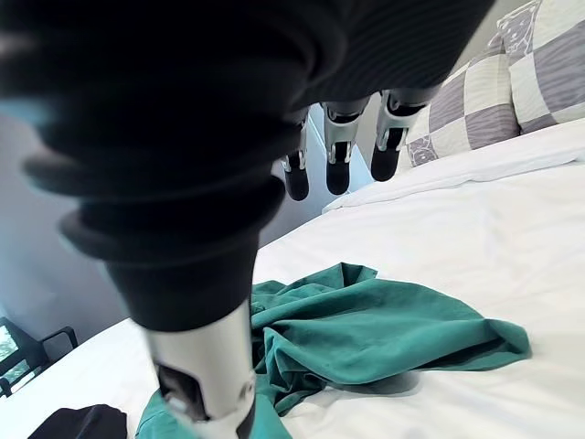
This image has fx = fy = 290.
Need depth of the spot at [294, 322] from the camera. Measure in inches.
12.3 inches

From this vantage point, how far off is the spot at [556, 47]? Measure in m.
0.634 metres

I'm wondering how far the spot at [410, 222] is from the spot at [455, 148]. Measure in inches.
17.1 inches

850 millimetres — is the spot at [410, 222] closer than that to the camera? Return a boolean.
true

